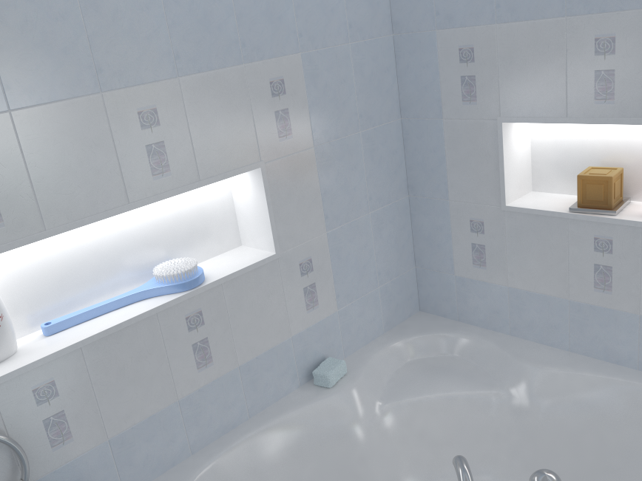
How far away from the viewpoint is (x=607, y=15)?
2.02 m

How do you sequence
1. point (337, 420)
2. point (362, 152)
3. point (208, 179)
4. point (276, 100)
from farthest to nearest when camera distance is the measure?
point (362, 152) → point (337, 420) → point (276, 100) → point (208, 179)

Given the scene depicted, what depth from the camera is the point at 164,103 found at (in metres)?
1.96

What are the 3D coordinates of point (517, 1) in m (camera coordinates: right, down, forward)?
(0.66, -0.80, 2.21)

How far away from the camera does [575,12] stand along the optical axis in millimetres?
2084

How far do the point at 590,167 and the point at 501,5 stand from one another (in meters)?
0.65

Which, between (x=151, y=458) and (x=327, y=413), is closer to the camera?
(x=151, y=458)

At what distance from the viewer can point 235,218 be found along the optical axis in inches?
96.1

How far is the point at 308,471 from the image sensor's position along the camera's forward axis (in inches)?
93.0

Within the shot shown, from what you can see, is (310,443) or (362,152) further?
(362,152)

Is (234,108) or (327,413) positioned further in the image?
(327,413)

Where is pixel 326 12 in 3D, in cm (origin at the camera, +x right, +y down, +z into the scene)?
(2, -82, 235)

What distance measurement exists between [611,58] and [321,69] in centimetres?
96

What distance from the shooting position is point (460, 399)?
2499 millimetres

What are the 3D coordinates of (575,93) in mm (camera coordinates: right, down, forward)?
(837, -483, 2165)

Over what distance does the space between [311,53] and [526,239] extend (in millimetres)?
1056

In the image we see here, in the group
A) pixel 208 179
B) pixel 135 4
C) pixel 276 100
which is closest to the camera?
pixel 135 4

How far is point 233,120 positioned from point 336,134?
1.57 feet

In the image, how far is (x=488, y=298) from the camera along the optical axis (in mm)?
2702

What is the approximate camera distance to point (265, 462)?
230cm

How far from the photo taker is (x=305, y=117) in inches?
92.7

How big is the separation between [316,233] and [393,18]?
91 centimetres

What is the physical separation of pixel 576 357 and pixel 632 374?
0.21 m
